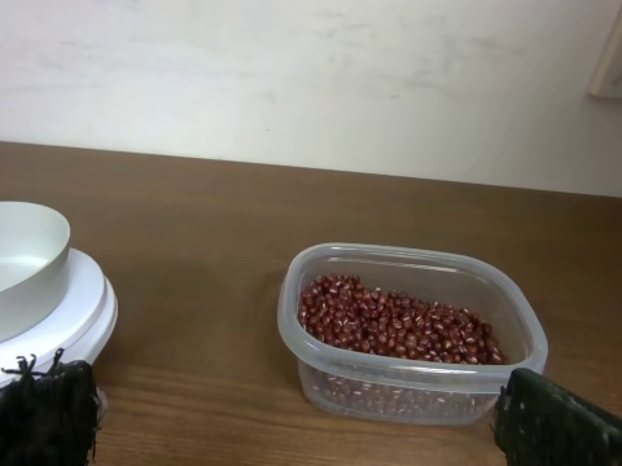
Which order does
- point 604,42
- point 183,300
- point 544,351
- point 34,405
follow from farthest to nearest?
point 604,42
point 183,300
point 544,351
point 34,405

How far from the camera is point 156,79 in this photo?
572 millimetres

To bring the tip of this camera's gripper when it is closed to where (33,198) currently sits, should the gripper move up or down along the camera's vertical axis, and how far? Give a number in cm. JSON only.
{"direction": "up", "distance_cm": 7.5}

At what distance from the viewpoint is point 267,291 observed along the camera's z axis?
38.3 cm

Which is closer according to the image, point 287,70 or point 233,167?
point 287,70

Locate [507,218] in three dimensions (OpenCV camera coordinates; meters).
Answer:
(0.254, -0.019, 0.547)

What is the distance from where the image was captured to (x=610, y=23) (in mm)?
514

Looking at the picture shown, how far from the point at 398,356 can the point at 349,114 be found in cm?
40.3

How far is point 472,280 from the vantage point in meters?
0.312

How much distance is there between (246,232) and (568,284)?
342mm

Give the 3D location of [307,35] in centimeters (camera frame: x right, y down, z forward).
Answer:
(-0.4, -25.4, 53.8)

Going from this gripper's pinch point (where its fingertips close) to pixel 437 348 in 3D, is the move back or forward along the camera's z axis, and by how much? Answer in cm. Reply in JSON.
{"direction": "forward", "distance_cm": 18.1}

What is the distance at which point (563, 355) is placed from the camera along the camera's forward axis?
1.137 feet

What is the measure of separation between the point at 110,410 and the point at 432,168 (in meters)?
0.516

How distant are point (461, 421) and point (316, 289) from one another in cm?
12.9

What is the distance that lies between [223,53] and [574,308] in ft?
1.649

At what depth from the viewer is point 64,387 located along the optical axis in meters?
0.081

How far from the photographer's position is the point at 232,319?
350 millimetres

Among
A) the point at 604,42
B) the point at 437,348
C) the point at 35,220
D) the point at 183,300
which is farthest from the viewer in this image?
the point at 604,42

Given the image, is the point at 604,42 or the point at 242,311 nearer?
the point at 242,311

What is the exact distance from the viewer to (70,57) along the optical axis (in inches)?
22.09

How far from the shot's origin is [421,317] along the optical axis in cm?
30.1

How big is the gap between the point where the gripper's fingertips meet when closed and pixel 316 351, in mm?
140

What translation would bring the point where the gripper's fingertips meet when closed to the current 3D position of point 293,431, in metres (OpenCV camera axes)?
(-0.009, 0.093, 0.174)

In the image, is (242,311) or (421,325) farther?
(242,311)

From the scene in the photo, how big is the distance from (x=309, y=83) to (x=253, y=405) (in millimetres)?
430

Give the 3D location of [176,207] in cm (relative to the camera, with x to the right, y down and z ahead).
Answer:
(-16.0, -3.0, 49.9)
